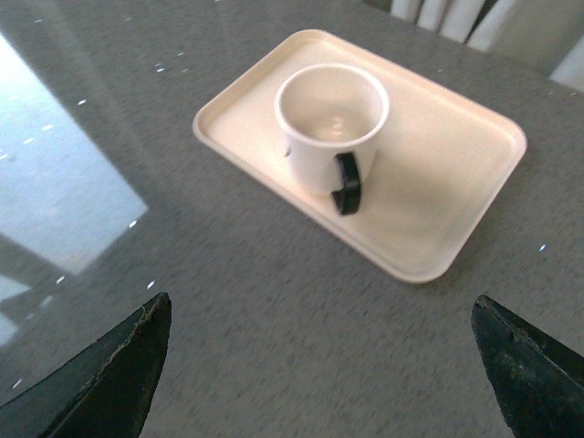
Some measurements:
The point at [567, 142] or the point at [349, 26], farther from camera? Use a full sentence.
Between the point at [567, 142] and the point at [349, 26], the object deeper in the scene is the point at [349, 26].
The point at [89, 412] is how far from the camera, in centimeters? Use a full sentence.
The point at [89, 412] lies at roughly 6.5 cm from the camera.
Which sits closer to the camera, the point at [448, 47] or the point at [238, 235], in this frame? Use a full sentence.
Weighing the point at [448, 47] against the point at [238, 235] for camera distance, the nearer is the point at [238, 235].
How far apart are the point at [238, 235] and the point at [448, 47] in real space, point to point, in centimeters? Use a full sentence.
The estimated distance from the point at [448, 47] to the point at [238, 235] is 37.4 cm.
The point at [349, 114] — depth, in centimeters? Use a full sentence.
The point at [349, 114] sits 36.1 cm from the camera.
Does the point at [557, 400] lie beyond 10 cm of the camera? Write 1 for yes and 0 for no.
0
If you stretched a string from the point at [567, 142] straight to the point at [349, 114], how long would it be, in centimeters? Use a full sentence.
A straight line from the point at [567, 142] to the point at [349, 114] would be 24.4 cm long.
